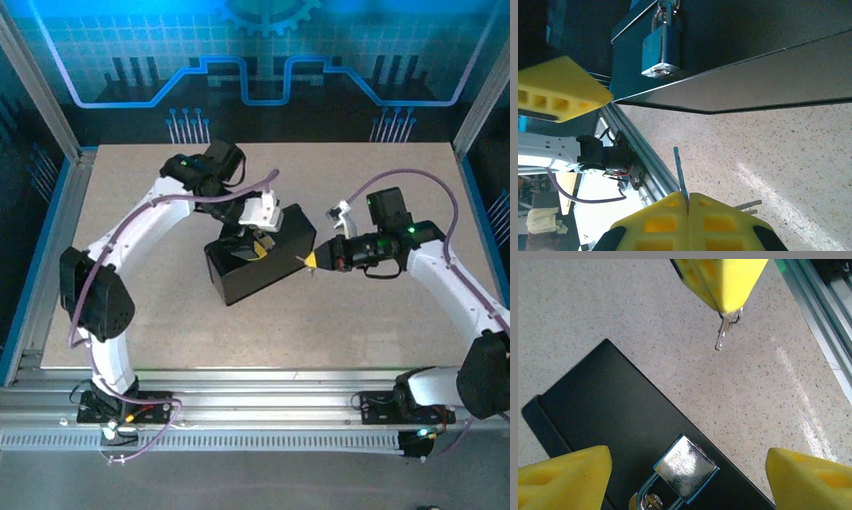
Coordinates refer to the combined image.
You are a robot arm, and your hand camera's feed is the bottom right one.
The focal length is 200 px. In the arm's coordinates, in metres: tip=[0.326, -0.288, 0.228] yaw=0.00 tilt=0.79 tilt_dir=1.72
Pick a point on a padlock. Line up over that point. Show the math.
Padlock: at (685, 467)
Going straight down, the gripper lands at: (694, 457)
Gap right in the image: about -0.005 m
Gap up in the image: about -0.005 m
Image right, in the arm's axes = (cos(yaw), sin(yaw)) = (cos(0.00), sin(0.00)) = (1.000, 0.000)
Image up, in the arm's axes = (-sin(yaw), cos(yaw)) = (0.000, 1.000)
Move = gap right * image right + gap up * image up = -0.005 * (1.000, 0.000) + (-0.005) * (0.000, 1.000) = (-0.005, -0.005) m
New position = tip + move = (0.326, -0.288) + (-0.005, -0.005) = (0.321, -0.293) m
Length of the move = sqrt((-0.005)^2 + (-0.005)^2) = 0.007 m
Lined up before moving (within 0.02 m)? 0.007 < 0.02, so yes
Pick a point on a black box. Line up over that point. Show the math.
Black box: at (596, 410)
Going straight down, the gripper lands at: (694, 457)
Gap right in the image: about -0.071 m
Gap up in the image: about 0.030 m
Image right, in the arm's axes = (cos(yaw), sin(yaw)) = (cos(0.00), sin(0.00)) = (1.000, 0.000)
Image up, in the arm's axes = (-sin(yaw), cos(yaw)) = (0.000, 1.000)
Move = gap right * image right + gap up * image up = -0.071 * (1.000, 0.000) + 0.030 * (0.000, 1.000) = (-0.071, 0.030) m
New position = tip + move = (0.326, -0.288) + (-0.071, 0.030) = (0.255, -0.258) m
Length of the move = sqrt((-0.071)^2 + 0.030^2) = 0.077 m
Lined up before moving (within 0.02 m)? 0.077 >= 0.02, so no
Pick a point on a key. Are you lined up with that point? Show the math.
Key: at (722, 335)
Going straight down, the gripper lands at: (694, 457)
Gap right in the image: about 0.019 m
Gap up in the image: about 0.073 m
Image right, in the arm's axes = (cos(yaw), sin(yaw)) = (cos(0.00), sin(0.00)) = (1.000, 0.000)
Image up, in the arm's axes = (-sin(yaw), cos(yaw)) = (0.000, 1.000)
Move = gap right * image right + gap up * image up = 0.019 * (1.000, 0.000) + 0.073 * (0.000, 1.000) = (0.019, 0.073) m
New position = tip + move = (0.326, -0.288) + (0.019, 0.073) = (0.345, -0.215) m
Length of the move = sqrt(0.019^2 + 0.073^2) = 0.075 m
Lined up (within 0.02 m)? 0.075 >= 0.02, so no
